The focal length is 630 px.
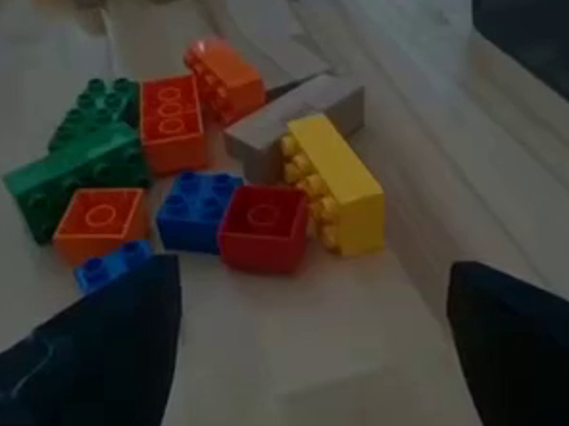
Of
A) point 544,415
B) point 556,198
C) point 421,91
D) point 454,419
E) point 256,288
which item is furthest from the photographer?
point 421,91

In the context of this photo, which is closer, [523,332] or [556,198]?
[523,332]

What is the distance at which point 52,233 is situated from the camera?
291 mm

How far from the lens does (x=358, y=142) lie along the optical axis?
1.095 ft

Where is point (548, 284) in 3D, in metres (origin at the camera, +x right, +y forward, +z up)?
(0.106, 0.254, -0.029)

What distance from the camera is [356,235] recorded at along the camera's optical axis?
0.27m

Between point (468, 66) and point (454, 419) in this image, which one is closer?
point (454, 419)

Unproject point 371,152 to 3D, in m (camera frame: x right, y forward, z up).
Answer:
(0.046, 0.327, 0.032)

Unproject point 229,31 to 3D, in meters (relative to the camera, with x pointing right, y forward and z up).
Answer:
(-0.040, 0.445, 0.132)

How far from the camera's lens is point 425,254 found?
0.27 meters

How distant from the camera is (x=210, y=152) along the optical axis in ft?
1.10

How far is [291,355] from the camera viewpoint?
239mm

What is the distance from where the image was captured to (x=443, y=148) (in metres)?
0.32

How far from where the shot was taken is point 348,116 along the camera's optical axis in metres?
0.33

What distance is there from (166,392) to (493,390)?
0.161ft

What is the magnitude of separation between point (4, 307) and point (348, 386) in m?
0.15

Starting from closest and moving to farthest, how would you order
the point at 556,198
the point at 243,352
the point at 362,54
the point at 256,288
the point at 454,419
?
1. the point at 454,419
2. the point at 243,352
3. the point at 256,288
4. the point at 556,198
5. the point at 362,54

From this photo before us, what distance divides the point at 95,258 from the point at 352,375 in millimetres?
120

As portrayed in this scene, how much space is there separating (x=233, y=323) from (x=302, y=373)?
0.04 meters

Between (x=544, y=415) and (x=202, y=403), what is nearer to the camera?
(x=544, y=415)

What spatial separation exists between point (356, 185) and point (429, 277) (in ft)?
0.16

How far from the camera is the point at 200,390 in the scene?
231 mm

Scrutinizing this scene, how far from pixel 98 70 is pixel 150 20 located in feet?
0.26
